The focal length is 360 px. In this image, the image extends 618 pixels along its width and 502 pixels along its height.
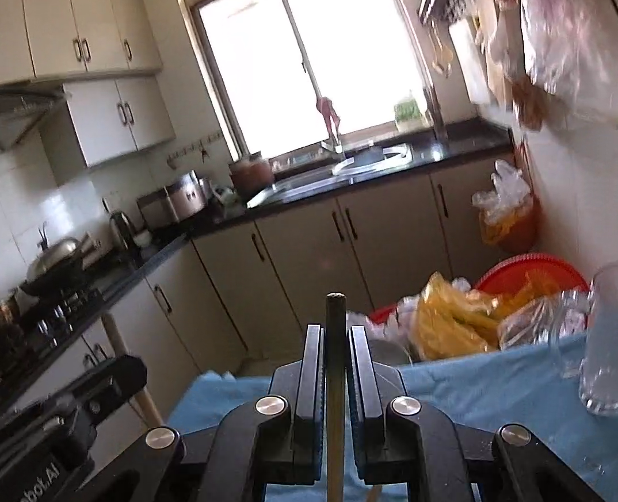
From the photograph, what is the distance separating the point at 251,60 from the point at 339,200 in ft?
3.651

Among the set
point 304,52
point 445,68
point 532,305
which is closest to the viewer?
point 532,305

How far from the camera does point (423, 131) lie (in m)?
1.663

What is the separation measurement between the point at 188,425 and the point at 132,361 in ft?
1.395

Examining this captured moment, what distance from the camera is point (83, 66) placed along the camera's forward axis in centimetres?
123.5

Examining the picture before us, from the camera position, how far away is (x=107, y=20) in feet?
4.492

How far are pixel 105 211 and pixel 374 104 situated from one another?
1.595 metres

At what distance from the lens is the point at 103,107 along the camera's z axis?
144.9 cm

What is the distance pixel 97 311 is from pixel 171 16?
173.3cm

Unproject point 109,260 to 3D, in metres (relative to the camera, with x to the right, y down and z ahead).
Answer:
(-1.045, 0.051, 1.642)

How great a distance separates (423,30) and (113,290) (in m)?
1.779

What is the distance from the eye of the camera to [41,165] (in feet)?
4.468

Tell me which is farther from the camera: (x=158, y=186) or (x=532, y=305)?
(x=158, y=186)

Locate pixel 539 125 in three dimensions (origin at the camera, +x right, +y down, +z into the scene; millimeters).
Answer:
(577, -319, 712)

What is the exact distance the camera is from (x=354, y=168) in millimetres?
1484

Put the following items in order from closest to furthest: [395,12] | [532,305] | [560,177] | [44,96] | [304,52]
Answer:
[532,305]
[560,177]
[44,96]
[395,12]
[304,52]

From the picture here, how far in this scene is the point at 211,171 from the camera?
203.1cm

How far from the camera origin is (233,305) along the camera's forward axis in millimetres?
1725

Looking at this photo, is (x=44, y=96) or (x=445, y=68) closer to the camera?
(x=44, y=96)

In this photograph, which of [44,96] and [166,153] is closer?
[44,96]

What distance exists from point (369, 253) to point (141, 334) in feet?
3.127

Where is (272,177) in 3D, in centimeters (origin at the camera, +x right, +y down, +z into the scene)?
(-19.8, -39.1, 186.9)

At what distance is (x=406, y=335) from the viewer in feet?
2.596
